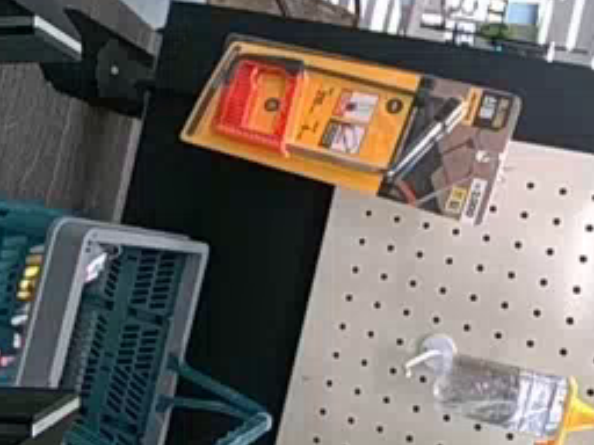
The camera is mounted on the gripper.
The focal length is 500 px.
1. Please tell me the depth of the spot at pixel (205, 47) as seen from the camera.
Its depth is about 23.2in.
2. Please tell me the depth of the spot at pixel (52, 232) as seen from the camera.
Its depth is about 13.7in.
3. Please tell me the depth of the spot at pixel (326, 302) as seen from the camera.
Its depth is about 19.9in.
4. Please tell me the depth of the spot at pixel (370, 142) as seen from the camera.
Its depth is about 16.6in.
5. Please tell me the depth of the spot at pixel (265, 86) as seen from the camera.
Its depth is about 18.5in.
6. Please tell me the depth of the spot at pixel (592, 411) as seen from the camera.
Its depth is about 14.1in.
